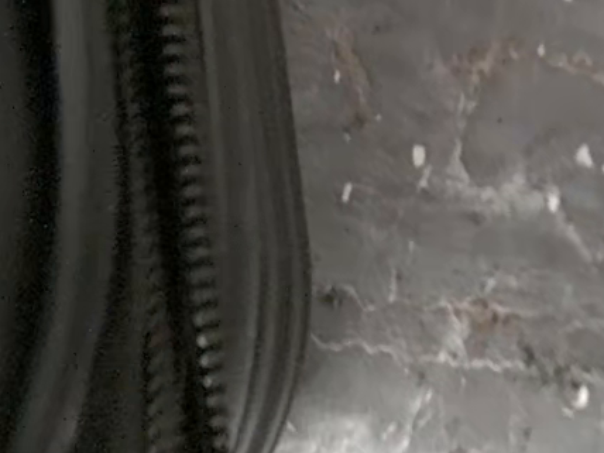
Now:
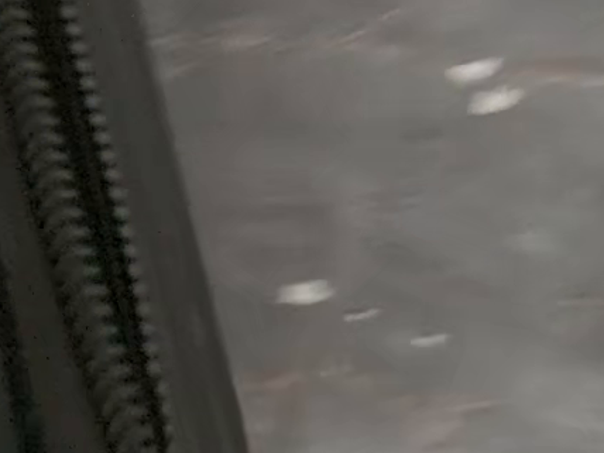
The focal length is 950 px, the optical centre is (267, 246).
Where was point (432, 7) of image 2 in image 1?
out of view
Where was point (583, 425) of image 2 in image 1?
out of view
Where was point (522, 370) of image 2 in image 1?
out of view
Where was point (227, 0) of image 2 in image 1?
out of view
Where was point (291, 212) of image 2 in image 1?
out of view
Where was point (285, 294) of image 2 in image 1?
out of view
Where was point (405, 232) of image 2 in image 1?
out of view
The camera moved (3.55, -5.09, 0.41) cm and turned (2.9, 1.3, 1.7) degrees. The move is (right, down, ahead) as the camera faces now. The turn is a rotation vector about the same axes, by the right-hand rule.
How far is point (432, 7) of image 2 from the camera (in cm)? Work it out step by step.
Same point in image 1: out of view, so can't triangulate
Estimated depth ~ 19.4 cm
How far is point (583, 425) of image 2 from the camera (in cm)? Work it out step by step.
Same point in image 1: out of view, so can't triangulate
Estimated depth ~ 17.3 cm
